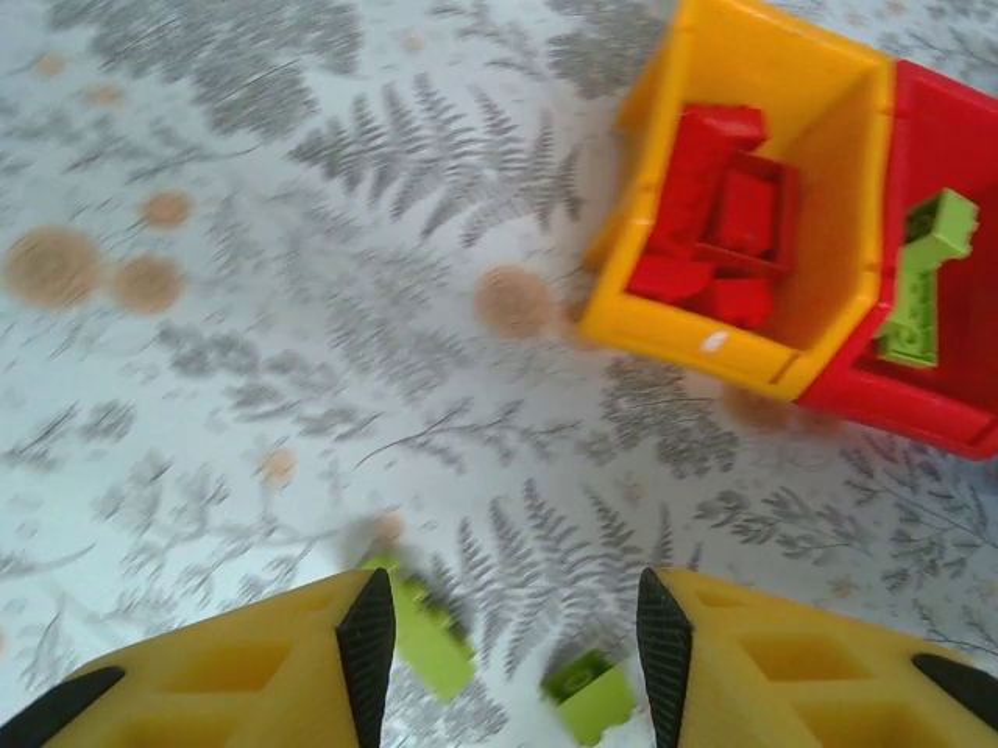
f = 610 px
[request] Pushing the flower-printed cloth located at x=300, y=222 leftward: does that bring it nearer the image centre?
[reply] No
[request] If the yellow-orange bin located at x=822, y=86 slid sideways at a constant speed, which way, left or right, would get it out of the photo sooner?
[reply] Right
[request] Which vertical rule-of-thirds line is the yellow-orange bin located at x=822, y=86 nearer to: left or right?
[reply] Right
